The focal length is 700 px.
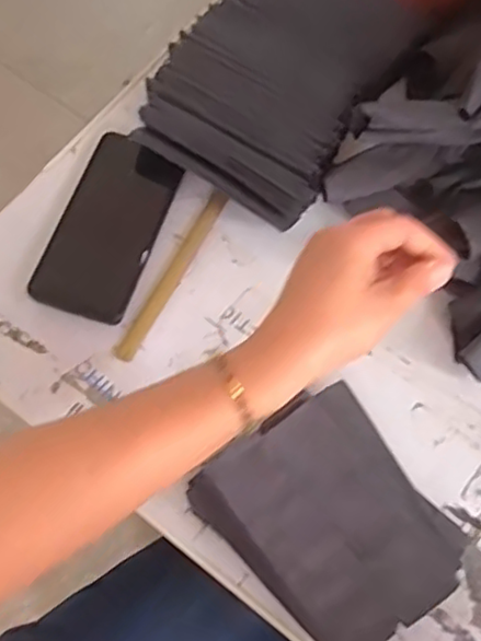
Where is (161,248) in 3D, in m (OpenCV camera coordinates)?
(-0.064, -0.058, 0.570)

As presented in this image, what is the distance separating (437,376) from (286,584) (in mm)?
198

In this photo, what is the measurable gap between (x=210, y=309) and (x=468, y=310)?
7.81 inches

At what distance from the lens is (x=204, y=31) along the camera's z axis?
0.60 meters

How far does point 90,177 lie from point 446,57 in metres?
0.31

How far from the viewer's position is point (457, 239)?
51.6 cm

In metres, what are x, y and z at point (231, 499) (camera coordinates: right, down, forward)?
(-0.006, 0.117, 0.451)

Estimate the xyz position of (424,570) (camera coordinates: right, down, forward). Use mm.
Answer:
(114, 156, 427)

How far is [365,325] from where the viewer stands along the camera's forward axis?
39.1 centimetres

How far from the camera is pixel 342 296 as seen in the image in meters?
0.39

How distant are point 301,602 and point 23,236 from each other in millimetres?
354

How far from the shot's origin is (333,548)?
0.44m

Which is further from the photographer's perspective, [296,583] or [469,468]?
[469,468]

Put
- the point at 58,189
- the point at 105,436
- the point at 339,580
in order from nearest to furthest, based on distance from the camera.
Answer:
the point at 105,436, the point at 339,580, the point at 58,189

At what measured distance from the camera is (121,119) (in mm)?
619

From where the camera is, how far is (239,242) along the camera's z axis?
581mm

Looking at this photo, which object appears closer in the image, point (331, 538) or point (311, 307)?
point (311, 307)

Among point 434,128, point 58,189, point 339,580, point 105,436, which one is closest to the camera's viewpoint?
point 105,436

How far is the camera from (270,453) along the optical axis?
1.512 ft

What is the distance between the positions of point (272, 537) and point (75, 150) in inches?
14.48

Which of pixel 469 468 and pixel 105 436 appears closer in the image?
pixel 105 436

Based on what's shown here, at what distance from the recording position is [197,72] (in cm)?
59.2

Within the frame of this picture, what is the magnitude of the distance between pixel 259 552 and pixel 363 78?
0.40 metres
